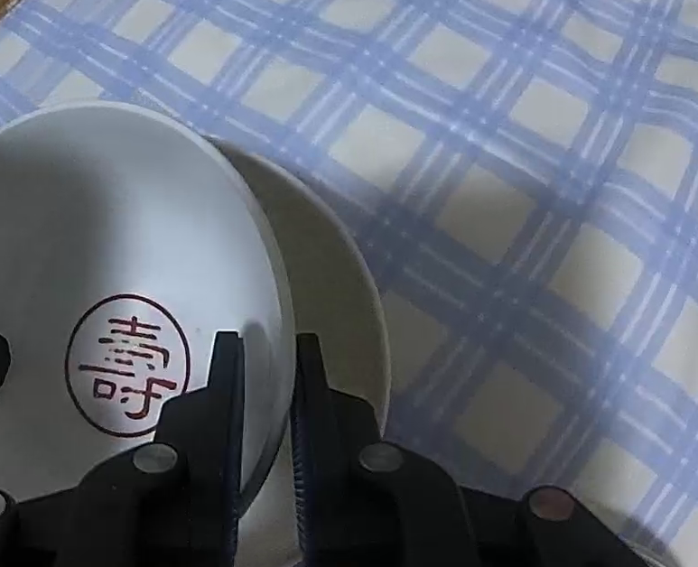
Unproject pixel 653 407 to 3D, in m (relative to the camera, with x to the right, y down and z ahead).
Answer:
(0.110, 0.047, 0.176)

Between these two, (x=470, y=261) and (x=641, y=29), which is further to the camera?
(x=641, y=29)

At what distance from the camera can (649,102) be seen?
20.9 cm

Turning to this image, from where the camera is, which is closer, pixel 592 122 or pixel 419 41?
pixel 592 122

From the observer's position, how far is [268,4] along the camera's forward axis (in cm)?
24.7

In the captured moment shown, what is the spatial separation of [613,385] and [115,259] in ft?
0.550

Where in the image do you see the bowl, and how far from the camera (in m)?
(85, 259), 0.145 m

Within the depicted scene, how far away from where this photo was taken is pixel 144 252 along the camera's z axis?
14.4 cm

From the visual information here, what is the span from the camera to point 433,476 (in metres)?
0.080

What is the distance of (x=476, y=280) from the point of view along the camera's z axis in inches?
7.75

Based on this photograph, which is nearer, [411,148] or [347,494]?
[347,494]

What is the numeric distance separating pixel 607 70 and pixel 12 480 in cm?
27.3

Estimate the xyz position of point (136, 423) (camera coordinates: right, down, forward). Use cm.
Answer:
(-5.7, 4.0, 14.3)

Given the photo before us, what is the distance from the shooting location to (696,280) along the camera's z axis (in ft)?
0.600

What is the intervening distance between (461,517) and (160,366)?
0.326 feet

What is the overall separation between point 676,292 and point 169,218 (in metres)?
0.176

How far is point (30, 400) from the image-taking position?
0.143 metres

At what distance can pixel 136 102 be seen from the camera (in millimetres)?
240
